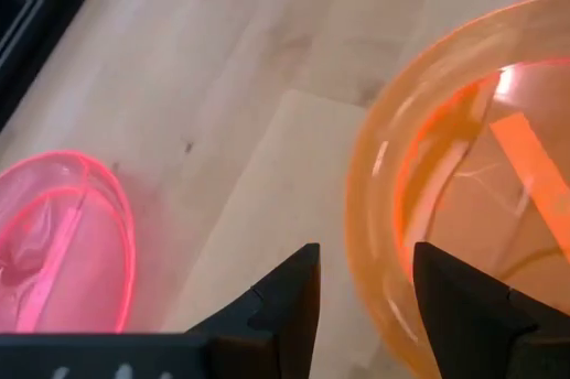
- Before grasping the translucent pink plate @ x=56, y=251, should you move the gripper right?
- Nope.
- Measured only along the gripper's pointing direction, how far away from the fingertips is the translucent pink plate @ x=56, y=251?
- Around 72 millimeters.
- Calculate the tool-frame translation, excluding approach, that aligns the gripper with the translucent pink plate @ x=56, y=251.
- 158 millimeters left / 34 millimeters down.
